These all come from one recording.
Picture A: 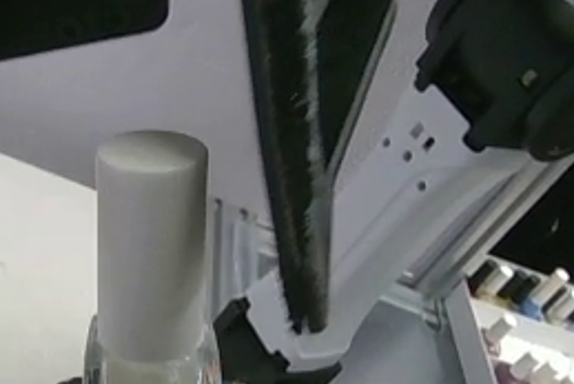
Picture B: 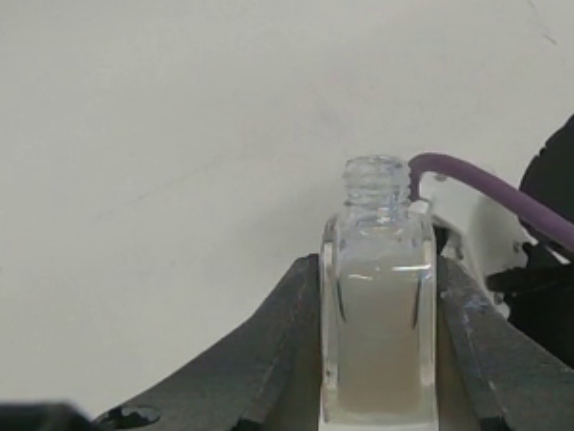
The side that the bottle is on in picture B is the right.
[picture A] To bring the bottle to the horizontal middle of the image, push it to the right.
